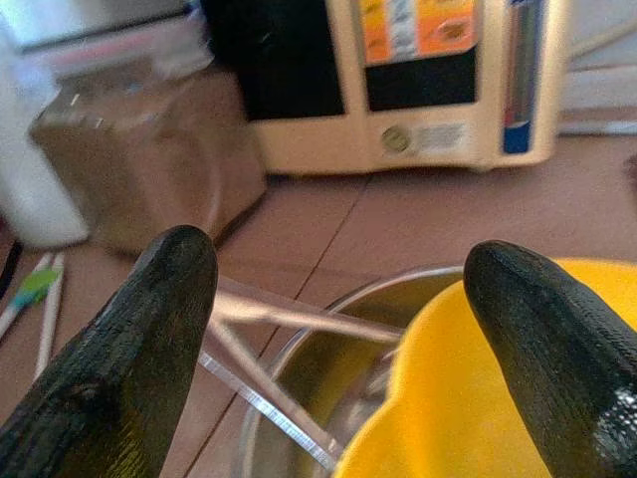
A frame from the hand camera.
From the look of it, the spot at <591, 74> is 35.6 cm from the camera.
Along the camera's viewing axis, the spot at <212, 274> is 9.6 cm out.
Looking through the camera, the spot at <507, 340> is about 8.2 cm away.
The spot at <366, 42> and the spot at <591, 74> sit about 23.8 cm from each other.
Relative to the camera, the spot at <564, 169> sits at a depth of 28.9 cm.
Of the spot at <610, 237> and the spot at <152, 382>, the camera is closer to the spot at <152, 382>.
